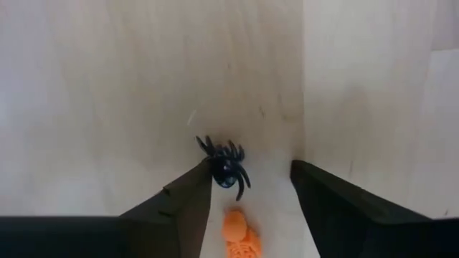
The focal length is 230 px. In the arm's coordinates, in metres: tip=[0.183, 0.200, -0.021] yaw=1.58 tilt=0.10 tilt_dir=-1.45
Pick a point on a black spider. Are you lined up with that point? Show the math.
Black spider: at (226, 164)
Where the gripper would land: (253, 164)
Error right in the picture ≈ -0.012 m
Error up in the picture ≈ 0.005 m
Picture right, in the arm's axes = (cos(yaw), sin(yaw)) = (cos(1.58), sin(1.58)) = (-0.009, 1.000)
Picture up, in the arm's axes = (-sin(yaw), cos(yaw)) = (-1.000, -0.009)
Move = error right * picture right + error up * picture up = -0.012 * (-0.009, 1.000) + 0.005 * (-1.000, -0.009) = (-0.005, -0.012) m
Goal = tip + move = (0.183, 0.200) + (-0.005, -0.012) = (0.178, 0.188) m
Distance to move = sqrt((-0.005)^2 + (-0.012)^2) = 0.013 m
Lined up (within 0.02 m)? 0.013 < 0.02, so yes
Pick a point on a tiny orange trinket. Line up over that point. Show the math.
Tiny orange trinket: at (240, 235)
Where the gripper would land: (253, 164)
Error right in the picture ≈ -0.004 m
Error up in the picture ≈ -0.033 m
Picture right, in the arm's axes = (cos(yaw), sin(yaw)) = (cos(1.58), sin(1.58)) = (-0.009, 1.000)
Picture up, in the arm's axes = (-sin(yaw), cos(yaw)) = (-1.000, -0.009)
Move = error right * picture right + error up * picture up = -0.004 * (-0.009, 1.000) + (-0.033) * (-1.000, -0.009) = (0.033, -0.004) m
Goal = tip + move = (0.183, 0.200) + (0.033, -0.004) = (0.216, 0.196) m
Distance to move = sqrt(0.033^2 + (-0.004)^2) = 0.033 m
Lined up already (within 0.02 m)? 0.033 >= 0.02, so no
